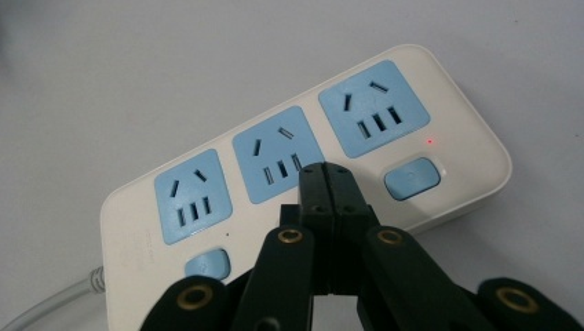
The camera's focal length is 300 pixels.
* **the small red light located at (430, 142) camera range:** 10.6 cm.
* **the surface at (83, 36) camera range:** 25.5 cm.
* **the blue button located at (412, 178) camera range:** 10.4 cm.
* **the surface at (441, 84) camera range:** 11.2 cm.
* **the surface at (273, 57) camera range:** 18.0 cm.
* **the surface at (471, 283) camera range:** 11.3 cm.
